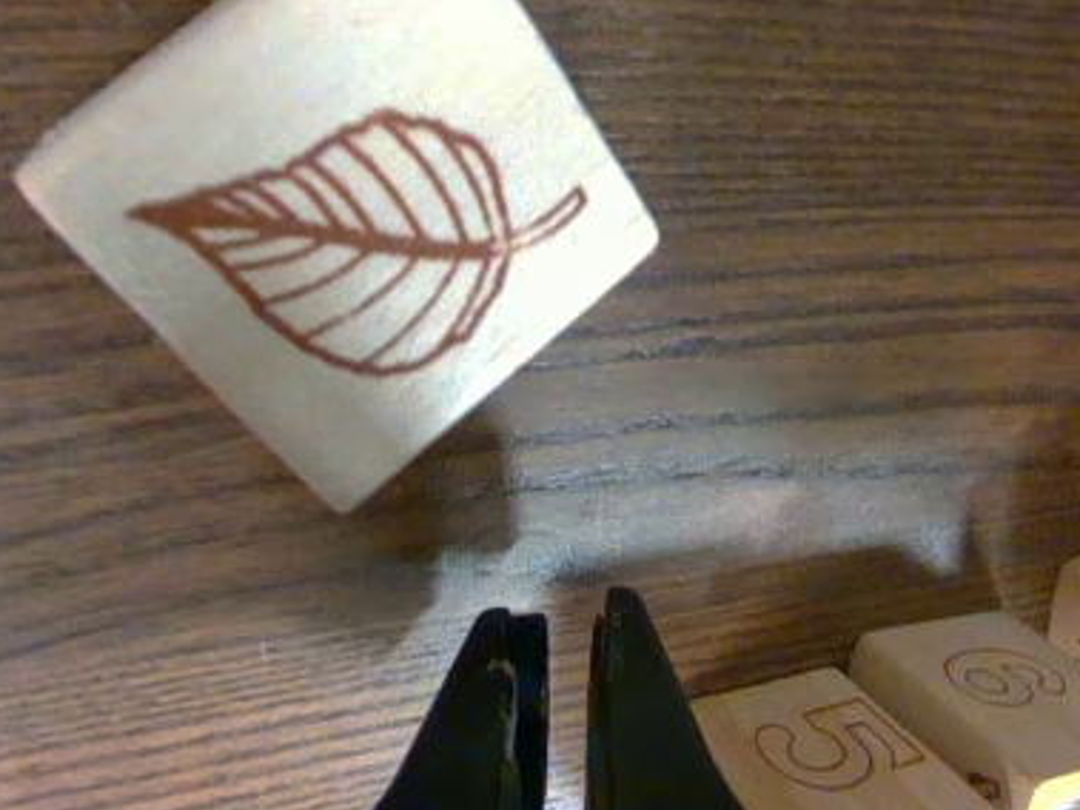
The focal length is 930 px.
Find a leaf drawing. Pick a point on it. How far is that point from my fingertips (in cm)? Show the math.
Where the fingertips would meet: at (524, 656), depth ≈ 9.5 cm
Leaf drawing: at (366, 241), depth ≈ 6.0 cm
Ahead = object depth − fingertip depth = 6.0 − 9.5 = -3.5 cm
Right of the fingertips ≈ -1.0 cm
Down from the fingertips ≈ -3.9 cm
Distance = √(ahead² + right² + down²) = √((-3.5)² + (-1.0)² + (-3.9)²) = 5.3 cm
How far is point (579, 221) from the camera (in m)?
0.065
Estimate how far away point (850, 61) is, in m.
0.107
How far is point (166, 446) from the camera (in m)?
0.090
